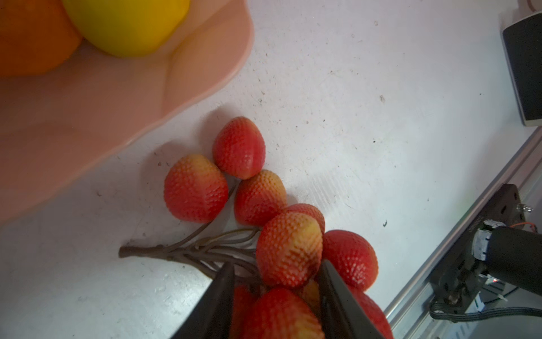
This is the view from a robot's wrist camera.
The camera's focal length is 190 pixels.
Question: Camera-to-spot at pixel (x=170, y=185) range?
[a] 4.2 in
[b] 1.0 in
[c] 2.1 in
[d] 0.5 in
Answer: [a]

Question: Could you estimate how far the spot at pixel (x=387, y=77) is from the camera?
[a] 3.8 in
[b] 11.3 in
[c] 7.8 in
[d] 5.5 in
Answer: [c]

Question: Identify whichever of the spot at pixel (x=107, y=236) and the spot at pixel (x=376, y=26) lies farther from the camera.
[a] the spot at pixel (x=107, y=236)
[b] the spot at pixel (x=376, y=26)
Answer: [b]

